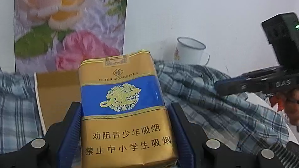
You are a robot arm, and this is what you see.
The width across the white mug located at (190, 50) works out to 9.3 centimetres.
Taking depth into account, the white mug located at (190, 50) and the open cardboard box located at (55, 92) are 43.0 centimetres apart.
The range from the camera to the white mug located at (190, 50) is 60.7 centimetres.
